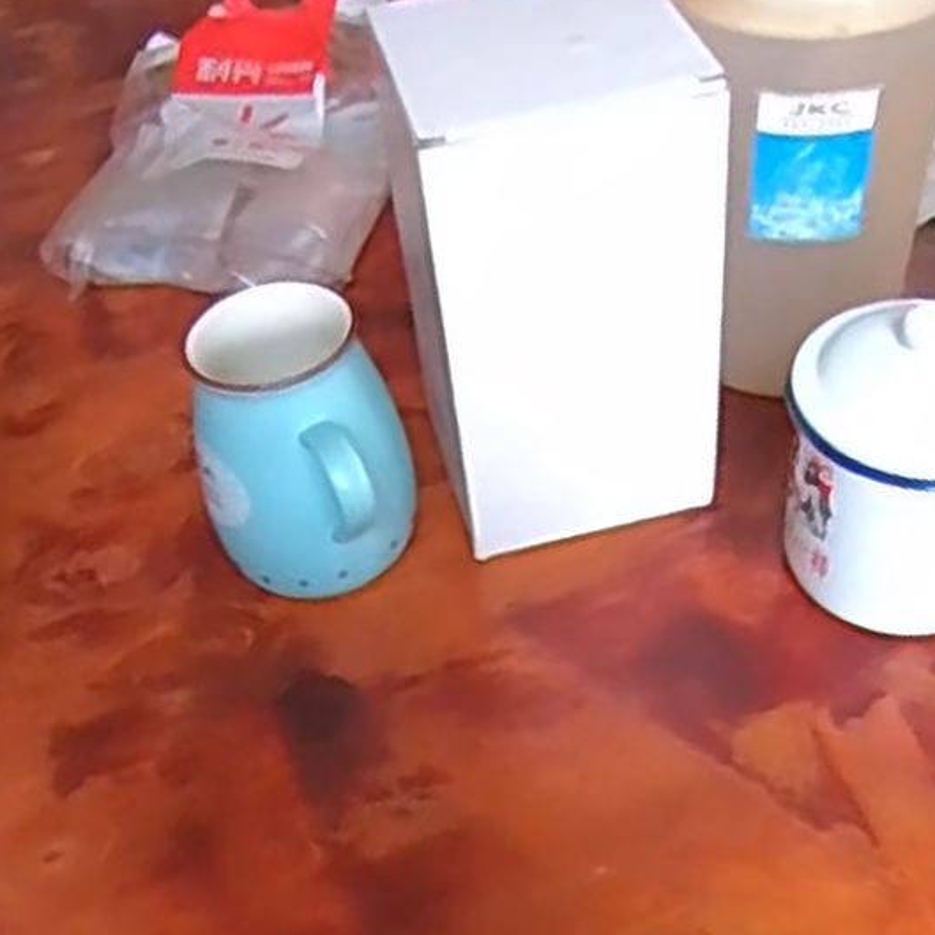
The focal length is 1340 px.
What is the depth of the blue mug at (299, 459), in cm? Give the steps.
Edges: (261, 284), (338, 596)
True size ≈ 12.6 cm
Size in pixels = √((338 − 261)² + (596 − 284)²) = 321 px
Depth = focal length × true size ÷ size in pixels = 1340 × 12.6 ÷ 321 = 52.6 cm
